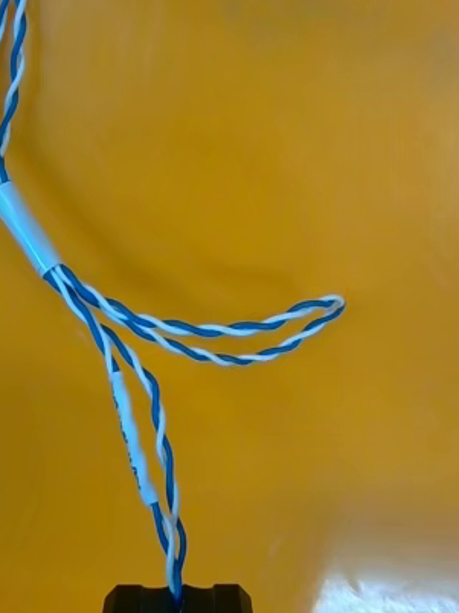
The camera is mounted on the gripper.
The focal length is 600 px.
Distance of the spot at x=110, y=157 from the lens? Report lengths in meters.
roughly 0.128 meters

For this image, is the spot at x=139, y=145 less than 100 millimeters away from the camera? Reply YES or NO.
NO

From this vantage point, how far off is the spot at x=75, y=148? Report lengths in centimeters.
roughly 12.8 centimeters

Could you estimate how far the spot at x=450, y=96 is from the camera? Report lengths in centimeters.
roughly 12.6 centimeters

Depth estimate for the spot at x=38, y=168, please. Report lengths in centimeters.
roughly 12.8 centimeters

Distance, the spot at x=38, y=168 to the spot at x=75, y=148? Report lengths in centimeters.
roughly 0.9 centimeters

